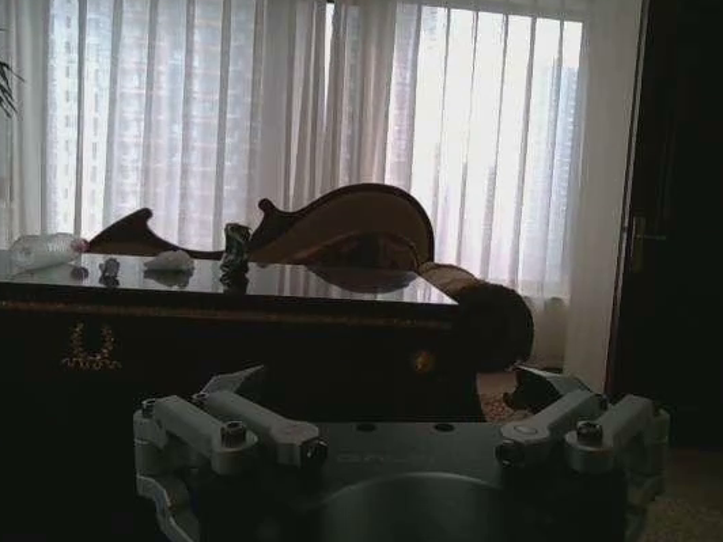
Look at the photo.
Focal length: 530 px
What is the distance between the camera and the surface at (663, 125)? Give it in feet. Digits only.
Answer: 7.1
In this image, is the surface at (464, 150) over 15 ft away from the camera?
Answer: No
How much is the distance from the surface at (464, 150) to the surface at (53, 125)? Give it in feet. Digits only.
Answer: 7.6
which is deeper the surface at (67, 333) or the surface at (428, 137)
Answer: surface at (428, 137)
